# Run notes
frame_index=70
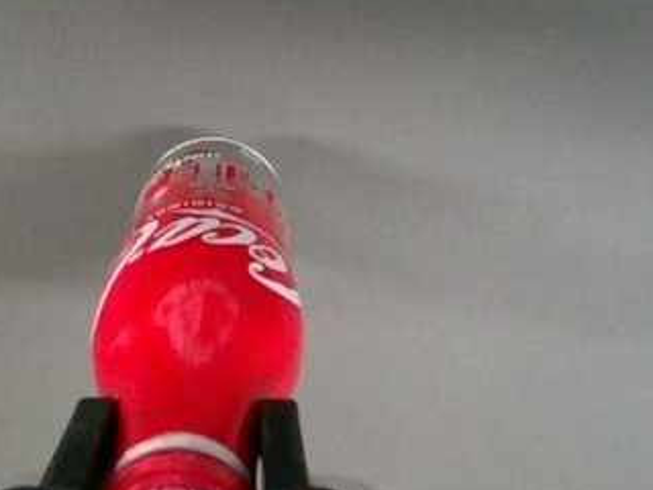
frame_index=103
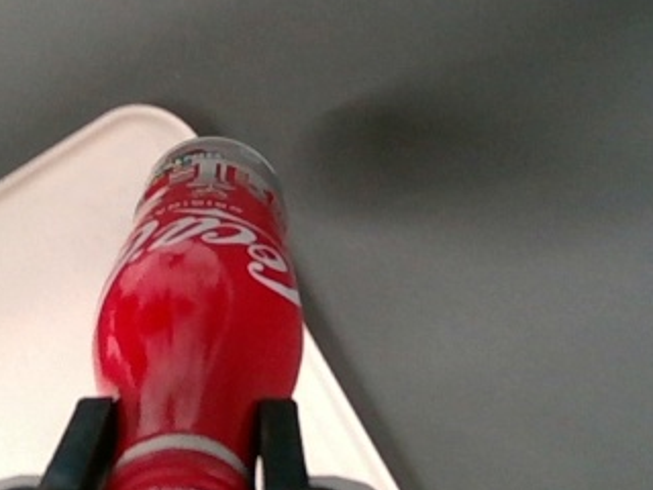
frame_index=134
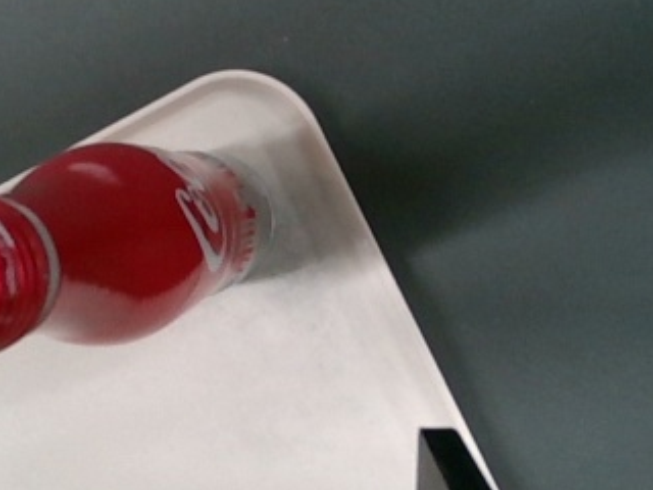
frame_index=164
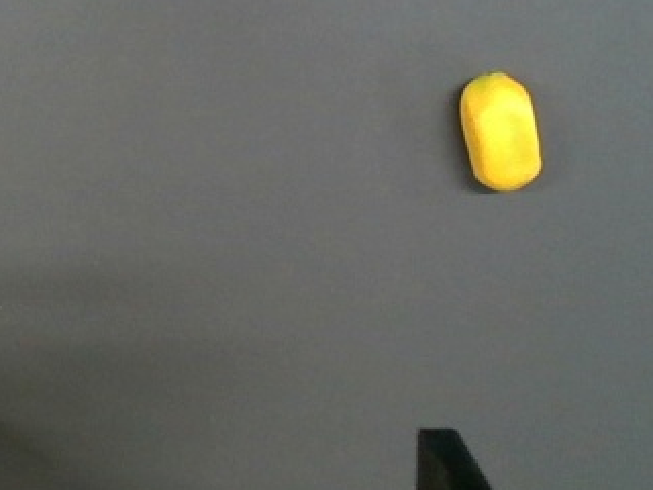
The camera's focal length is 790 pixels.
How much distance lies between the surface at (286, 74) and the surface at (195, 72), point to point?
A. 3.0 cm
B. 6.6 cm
B. 6.6 cm
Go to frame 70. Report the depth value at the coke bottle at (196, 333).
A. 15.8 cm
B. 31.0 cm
A. 15.8 cm
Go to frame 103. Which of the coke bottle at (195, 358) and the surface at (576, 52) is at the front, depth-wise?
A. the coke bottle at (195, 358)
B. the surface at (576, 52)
A. the coke bottle at (195, 358)
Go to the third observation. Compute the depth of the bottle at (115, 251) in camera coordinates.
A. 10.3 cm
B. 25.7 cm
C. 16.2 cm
C. 16.2 cm
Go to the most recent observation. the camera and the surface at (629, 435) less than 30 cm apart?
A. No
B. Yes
A. No
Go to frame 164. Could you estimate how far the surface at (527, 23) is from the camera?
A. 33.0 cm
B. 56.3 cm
B. 56.3 cm
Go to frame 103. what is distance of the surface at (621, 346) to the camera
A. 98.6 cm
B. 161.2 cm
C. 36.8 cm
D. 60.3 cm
C. 36.8 cm
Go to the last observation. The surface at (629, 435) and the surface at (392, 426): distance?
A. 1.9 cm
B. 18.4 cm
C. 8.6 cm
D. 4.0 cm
B. 18.4 cm
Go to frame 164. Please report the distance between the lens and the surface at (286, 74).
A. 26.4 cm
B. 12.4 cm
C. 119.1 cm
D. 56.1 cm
D. 56.1 cm
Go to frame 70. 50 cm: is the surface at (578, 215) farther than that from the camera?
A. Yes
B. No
B. No
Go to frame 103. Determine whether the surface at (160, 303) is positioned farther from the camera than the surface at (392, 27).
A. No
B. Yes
A. No
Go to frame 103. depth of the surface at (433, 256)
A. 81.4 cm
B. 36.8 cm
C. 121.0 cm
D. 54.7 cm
B. 36.8 cm
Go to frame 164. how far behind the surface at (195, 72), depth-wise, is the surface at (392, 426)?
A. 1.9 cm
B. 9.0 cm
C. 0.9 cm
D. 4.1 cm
B. 9.0 cm
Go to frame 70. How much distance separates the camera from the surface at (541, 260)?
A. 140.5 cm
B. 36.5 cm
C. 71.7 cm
B. 36.5 cm
